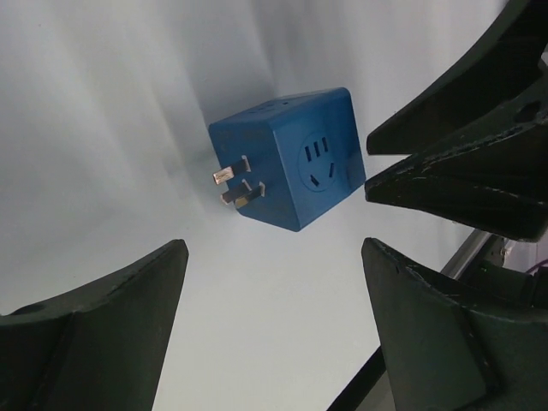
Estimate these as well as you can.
Determine whether the gripper is lined up with the plug near 288,151 to a tolerance of 12 millimeters. Nope
Depth reading at the plug near 288,151? 157 millimeters
